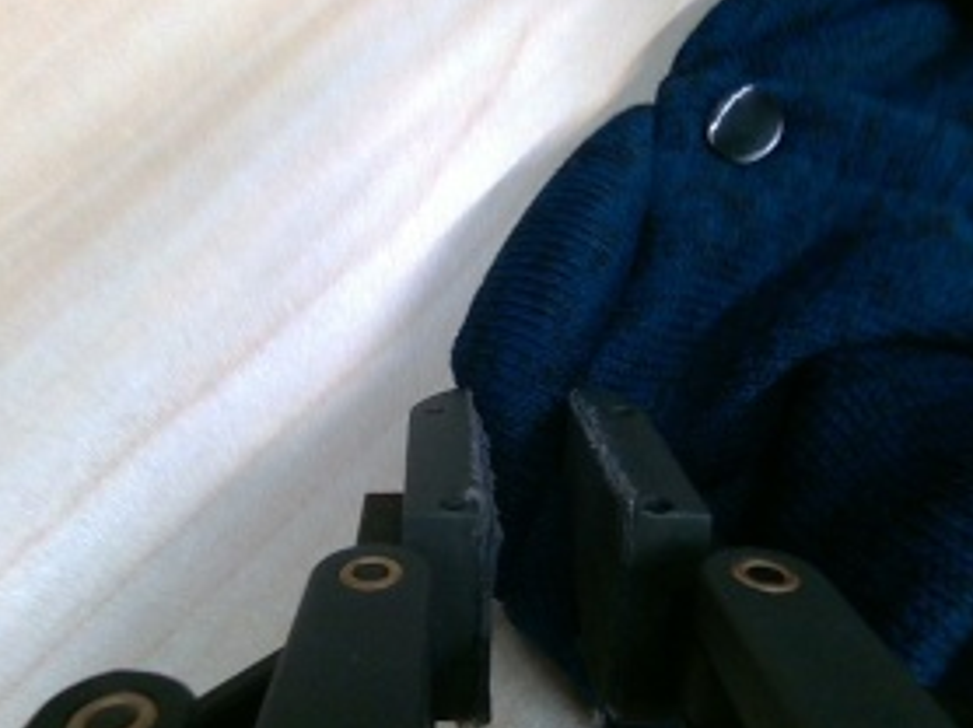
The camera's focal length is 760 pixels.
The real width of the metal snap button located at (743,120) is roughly 1.2 centimetres.
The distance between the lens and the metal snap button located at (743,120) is 11.9 centimetres.
